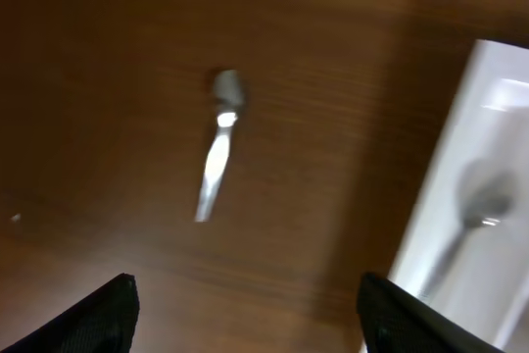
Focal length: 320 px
whats the distance gripper tips -> the spoon at (216,147)
Use centimeters. 20.2
